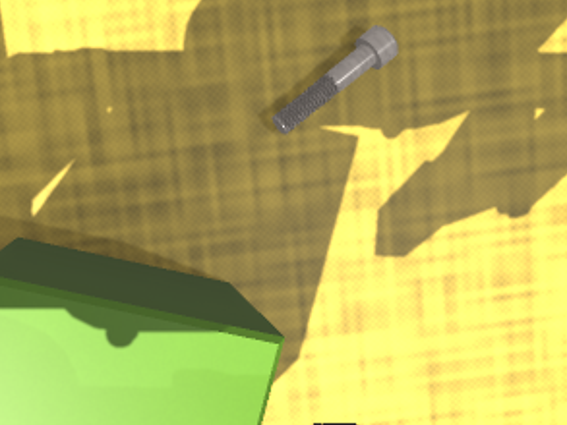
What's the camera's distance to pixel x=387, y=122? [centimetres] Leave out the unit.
17.8
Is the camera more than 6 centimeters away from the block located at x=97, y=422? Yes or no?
yes
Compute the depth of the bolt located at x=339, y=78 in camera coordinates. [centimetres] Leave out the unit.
16.6
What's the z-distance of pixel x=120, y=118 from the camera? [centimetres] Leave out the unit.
15.9
